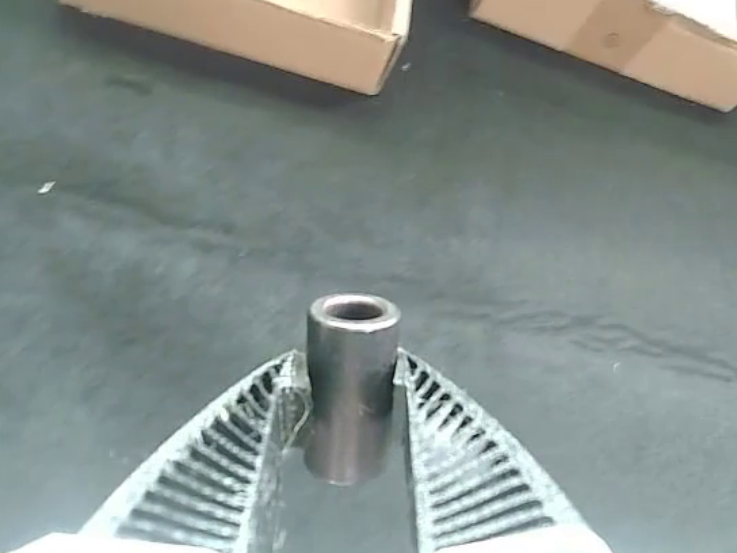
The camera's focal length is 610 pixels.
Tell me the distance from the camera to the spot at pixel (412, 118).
~317 mm
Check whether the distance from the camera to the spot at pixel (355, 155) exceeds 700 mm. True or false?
false
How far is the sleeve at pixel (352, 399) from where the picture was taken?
~121 mm
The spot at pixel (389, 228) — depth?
~285 mm
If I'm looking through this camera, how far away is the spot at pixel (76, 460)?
~210 mm
